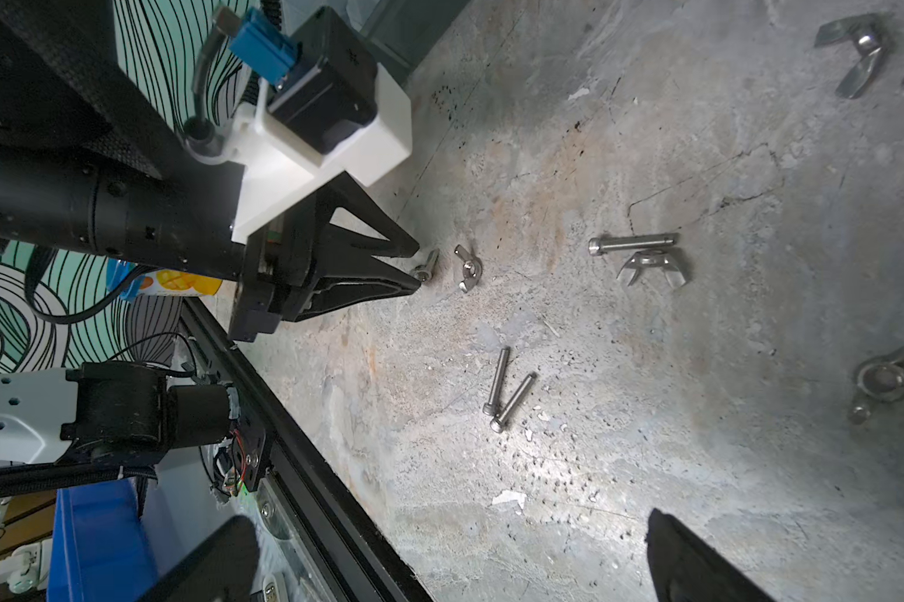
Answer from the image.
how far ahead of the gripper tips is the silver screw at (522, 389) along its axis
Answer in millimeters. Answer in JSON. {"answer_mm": 108}
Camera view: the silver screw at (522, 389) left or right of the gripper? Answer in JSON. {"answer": "right"}
